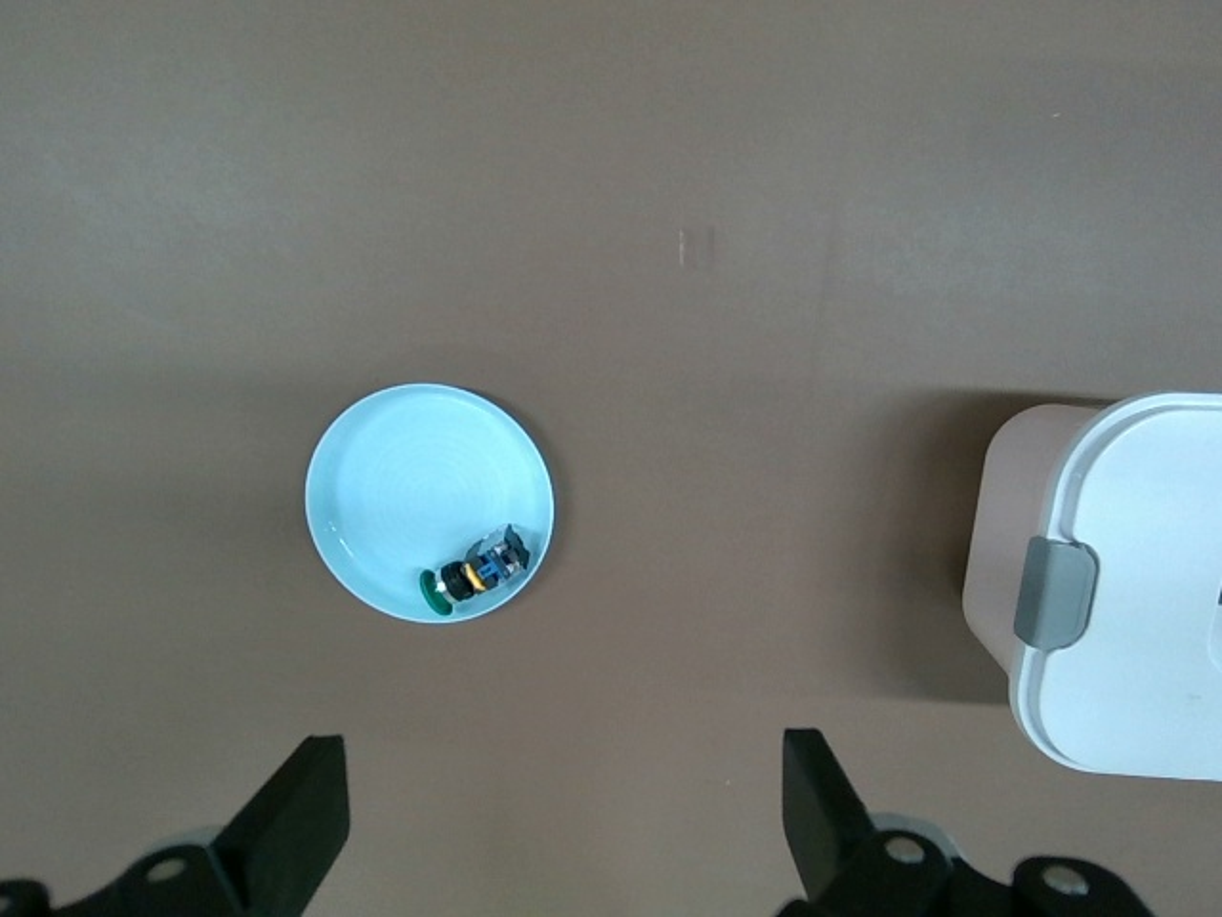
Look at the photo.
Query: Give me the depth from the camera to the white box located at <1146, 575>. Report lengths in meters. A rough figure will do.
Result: ~0.41 m
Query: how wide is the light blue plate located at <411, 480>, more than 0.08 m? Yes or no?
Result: yes
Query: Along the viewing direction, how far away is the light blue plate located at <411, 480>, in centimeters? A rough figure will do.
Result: ~57 cm
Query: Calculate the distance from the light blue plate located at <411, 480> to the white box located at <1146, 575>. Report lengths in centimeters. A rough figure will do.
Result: ~48 cm
